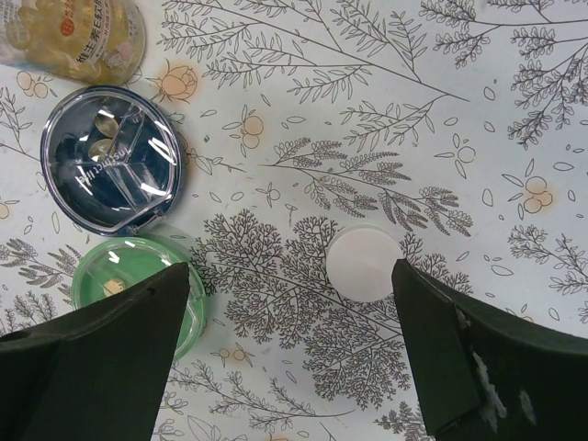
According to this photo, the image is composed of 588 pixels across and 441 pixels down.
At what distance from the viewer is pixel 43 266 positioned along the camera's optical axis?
215 millimetres

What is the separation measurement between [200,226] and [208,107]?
6.3 centimetres

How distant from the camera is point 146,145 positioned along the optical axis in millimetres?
178

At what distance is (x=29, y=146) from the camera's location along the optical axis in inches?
7.91

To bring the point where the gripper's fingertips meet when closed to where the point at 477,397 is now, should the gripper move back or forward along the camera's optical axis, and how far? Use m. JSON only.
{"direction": "back", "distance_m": 0.068}

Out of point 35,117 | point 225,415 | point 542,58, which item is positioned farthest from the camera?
point 225,415

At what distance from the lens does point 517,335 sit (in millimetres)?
75

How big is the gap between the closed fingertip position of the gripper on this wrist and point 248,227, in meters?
0.05

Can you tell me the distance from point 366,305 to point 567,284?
0.333 feet

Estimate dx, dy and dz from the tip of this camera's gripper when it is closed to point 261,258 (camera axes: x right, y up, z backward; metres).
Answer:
(-0.017, 0.000, -0.048)

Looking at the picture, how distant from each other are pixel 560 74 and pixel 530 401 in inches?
6.38

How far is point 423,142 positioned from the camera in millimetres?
176

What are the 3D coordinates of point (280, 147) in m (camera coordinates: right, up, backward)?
(-0.007, 0.039, -0.184)

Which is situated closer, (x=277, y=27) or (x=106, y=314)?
(x=106, y=314)

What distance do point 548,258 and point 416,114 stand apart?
0.10 metres

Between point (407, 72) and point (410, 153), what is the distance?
0.126 ft

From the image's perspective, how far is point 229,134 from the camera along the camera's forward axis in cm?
18.6

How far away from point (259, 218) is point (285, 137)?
4.4cm

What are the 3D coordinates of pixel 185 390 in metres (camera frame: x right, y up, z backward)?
(-0.067, -0.102, -0.220)

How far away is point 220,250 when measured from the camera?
0.654 ft

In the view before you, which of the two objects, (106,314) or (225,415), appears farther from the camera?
(225,415)

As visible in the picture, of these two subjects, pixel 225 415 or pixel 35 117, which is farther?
pixel 225 415

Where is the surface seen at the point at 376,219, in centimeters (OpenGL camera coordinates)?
(4.2, 0.3, -18.6)

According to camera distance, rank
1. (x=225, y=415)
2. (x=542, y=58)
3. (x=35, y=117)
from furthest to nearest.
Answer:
1. (x=225, y=415)
2. (x=35, y=117)
3. (x=542, y=58)

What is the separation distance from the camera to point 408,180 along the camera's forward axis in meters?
0.18

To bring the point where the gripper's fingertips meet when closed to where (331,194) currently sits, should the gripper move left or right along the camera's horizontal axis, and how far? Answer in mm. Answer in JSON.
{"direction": "right", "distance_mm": 20}

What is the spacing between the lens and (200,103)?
0.607ft
